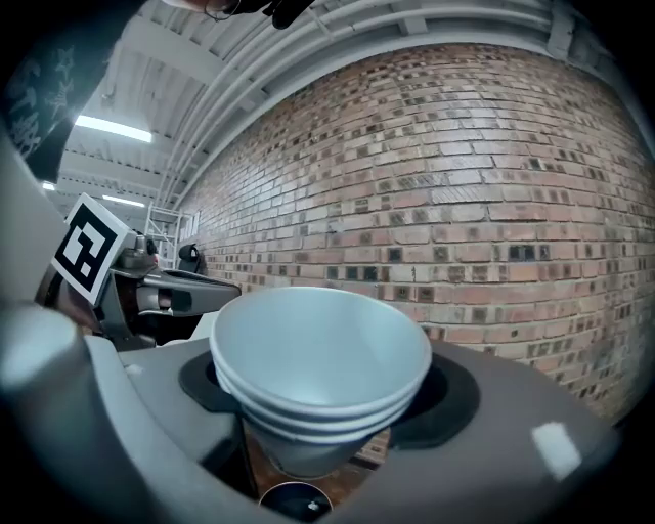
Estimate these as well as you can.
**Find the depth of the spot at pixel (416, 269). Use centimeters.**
Approx. 41.3 cm

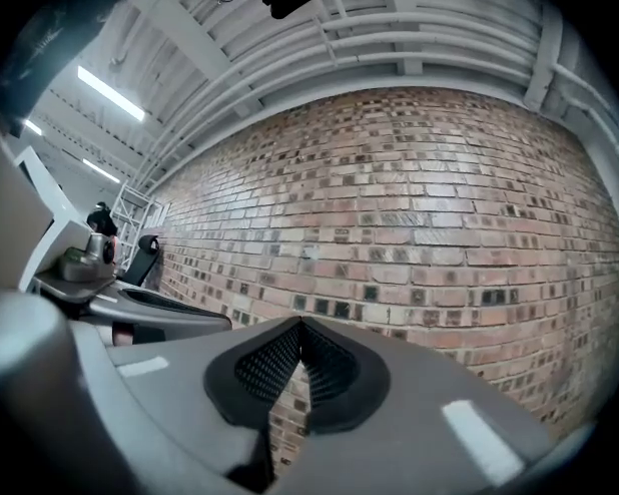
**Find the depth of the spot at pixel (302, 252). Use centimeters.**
Approx. 52.6 cm

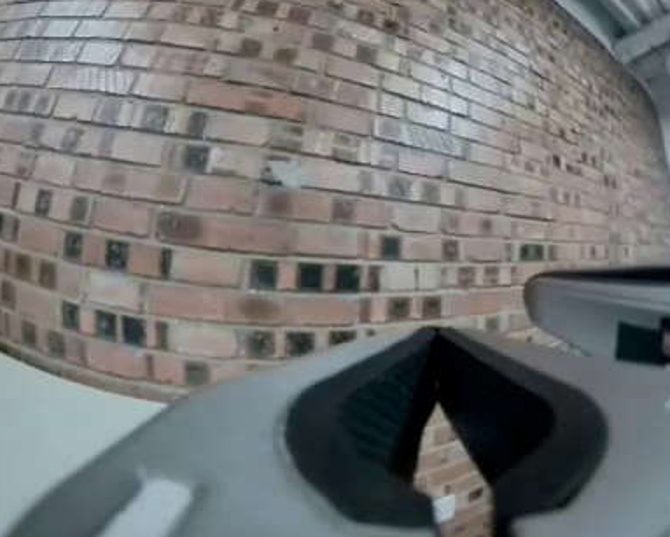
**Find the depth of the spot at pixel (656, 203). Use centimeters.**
Approx. 72.5 cm

